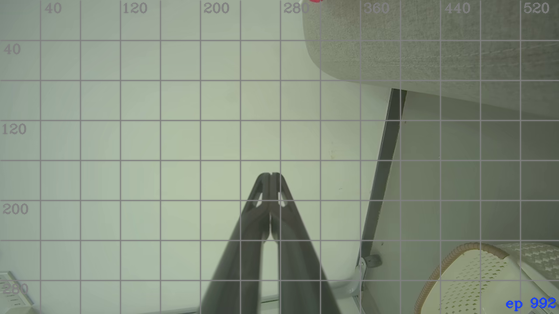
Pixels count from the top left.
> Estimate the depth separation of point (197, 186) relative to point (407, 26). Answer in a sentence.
From the viewpoint, point (197, 186) is farther than point (407, 26) by approximately 0.480 m.
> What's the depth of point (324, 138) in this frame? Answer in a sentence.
From where the picture was taken, point (324, 138) is about 0.647 m away.
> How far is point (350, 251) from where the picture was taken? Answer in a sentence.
The scene depth at point (350, 251) is 0.906 m.
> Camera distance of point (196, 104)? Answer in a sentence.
The estimated depth of point (196, 104) from the camera is 0.540 m.
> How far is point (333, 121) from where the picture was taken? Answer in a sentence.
Judging by eye, point (333, 121) is 0.626 m from the camera.
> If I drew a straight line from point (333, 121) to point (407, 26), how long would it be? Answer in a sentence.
The distance from point (333, 121) to point (407, 26) is 0.464 m.
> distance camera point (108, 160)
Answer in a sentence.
The scene depth at point (108, 160) is 0.556 m.
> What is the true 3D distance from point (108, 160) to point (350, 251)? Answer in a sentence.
Point (108, 160) and point (350, 251) sit about 0.907 m from each other.
